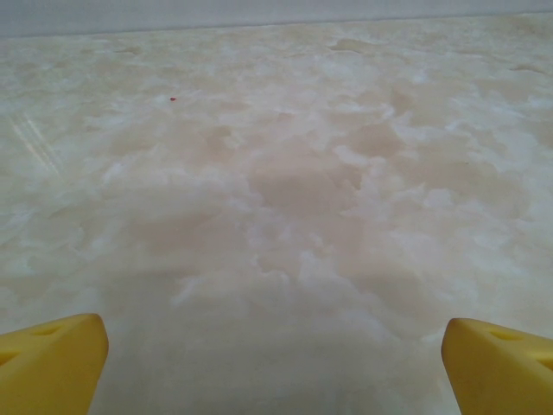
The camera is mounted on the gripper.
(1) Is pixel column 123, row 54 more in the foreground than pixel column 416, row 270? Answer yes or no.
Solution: no
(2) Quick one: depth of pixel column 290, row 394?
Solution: The depth is 0.137 m.
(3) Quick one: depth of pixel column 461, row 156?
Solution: Somewhere near 0.226 m.
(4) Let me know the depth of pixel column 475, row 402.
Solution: Pixel column 475, row 402 sits about 0.081 m away.
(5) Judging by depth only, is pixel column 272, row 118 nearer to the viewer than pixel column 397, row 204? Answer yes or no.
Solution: no
